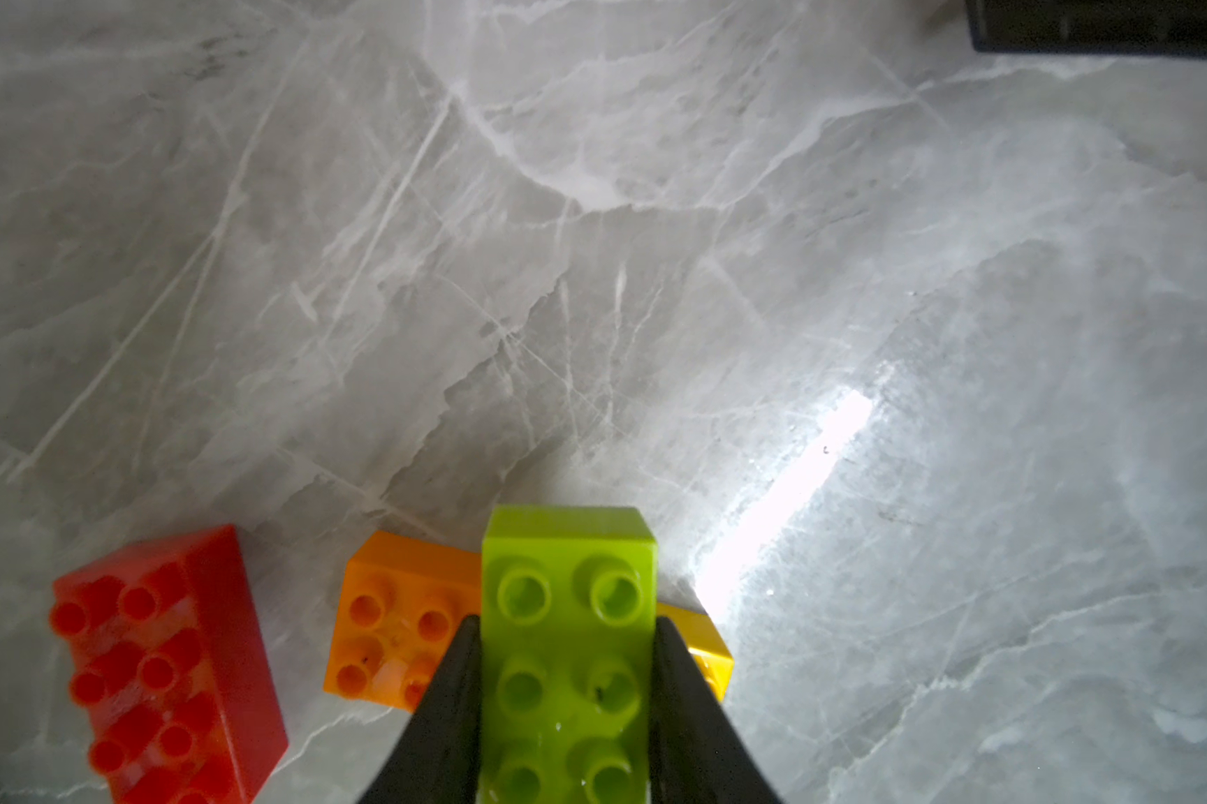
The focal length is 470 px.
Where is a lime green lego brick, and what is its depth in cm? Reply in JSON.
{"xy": [569, 561], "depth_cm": 8.4}
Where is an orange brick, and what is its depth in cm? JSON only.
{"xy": [411, 581], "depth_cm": 11.3}
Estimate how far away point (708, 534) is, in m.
0.134
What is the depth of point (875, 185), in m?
0.129
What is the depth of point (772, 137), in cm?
12.7
